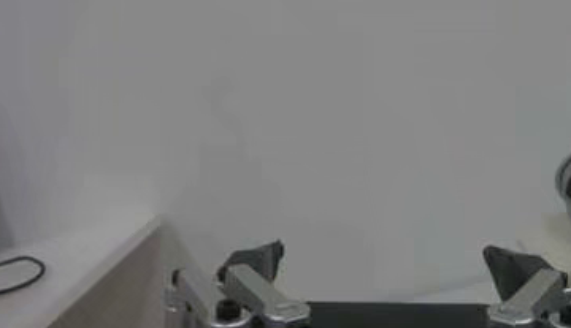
The spot at (384, 278) is at a depth of 71.8 centimeters.
The spot at (134, 324) sits 80.2 centimeters from the camera.
The segment joining the spot at (134, 324) and the spot at (116, 327) has a length of 2.6 centimeters.
Along the camera's viewing axis, the spot at (116, 327) is 80.6 centimeters out.
The spot at (367, 8) appears at a camera distance of 65.4 centimeters.
The spot at (397, 279) has a depth from the camera of 71.5 centimeters.
